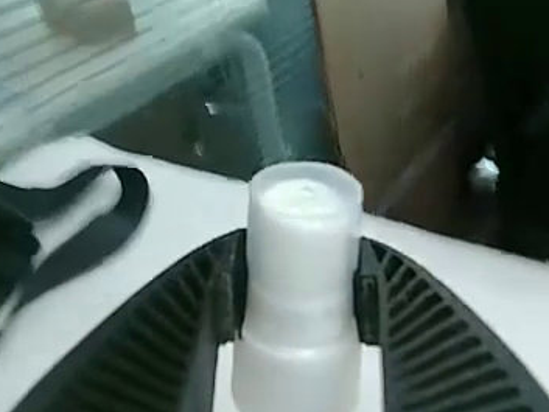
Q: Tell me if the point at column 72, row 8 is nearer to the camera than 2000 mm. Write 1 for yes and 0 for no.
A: 1
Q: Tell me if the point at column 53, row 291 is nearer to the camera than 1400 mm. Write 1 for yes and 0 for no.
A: 1
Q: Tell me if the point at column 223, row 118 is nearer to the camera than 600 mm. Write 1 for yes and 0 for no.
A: 0
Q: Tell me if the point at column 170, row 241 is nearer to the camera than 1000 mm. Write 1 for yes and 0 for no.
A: 1
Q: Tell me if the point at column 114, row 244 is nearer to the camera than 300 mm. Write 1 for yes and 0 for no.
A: 0
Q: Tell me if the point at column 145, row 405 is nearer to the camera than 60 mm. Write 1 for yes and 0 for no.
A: 0
